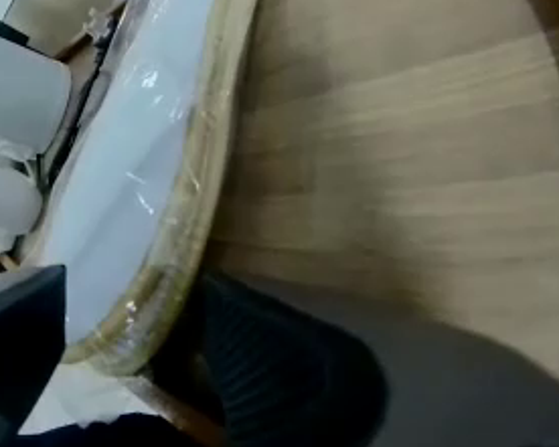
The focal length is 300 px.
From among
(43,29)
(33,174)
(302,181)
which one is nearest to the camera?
(302,181)

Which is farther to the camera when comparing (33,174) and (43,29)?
(43,29)

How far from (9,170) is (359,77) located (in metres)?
0.32

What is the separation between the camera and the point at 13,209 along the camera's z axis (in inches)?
8.96

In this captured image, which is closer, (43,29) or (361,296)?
(361,296)

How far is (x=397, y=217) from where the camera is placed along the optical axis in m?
0.11

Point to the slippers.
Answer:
[150,116]

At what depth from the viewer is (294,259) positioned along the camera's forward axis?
123 millimetres

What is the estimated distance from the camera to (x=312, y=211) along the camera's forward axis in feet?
0.40

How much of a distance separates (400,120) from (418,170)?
0.02 m

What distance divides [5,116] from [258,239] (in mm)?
312

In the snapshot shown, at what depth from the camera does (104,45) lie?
0.712 feet

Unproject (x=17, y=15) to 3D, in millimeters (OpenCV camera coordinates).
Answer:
(-701, -574, 502)

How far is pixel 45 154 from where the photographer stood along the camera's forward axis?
28.6 cm

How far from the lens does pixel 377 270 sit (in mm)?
108

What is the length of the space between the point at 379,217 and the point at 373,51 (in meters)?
0.06

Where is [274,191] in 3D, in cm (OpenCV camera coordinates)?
(-0.2, -1.3, 13.2)

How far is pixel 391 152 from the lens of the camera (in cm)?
11.0
